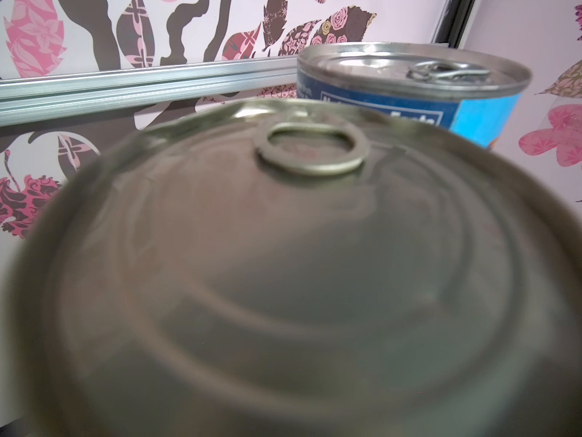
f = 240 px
depth reading for the point at column 529, row 106	0.438m
farther from viewpoint the point at column 54, row 164 vs the point at column 398, row 400	the point at column 54, row 164
farther from lens, the point at column 201, row 409 or the point at column 543, row 106	the point at column 543, row 106
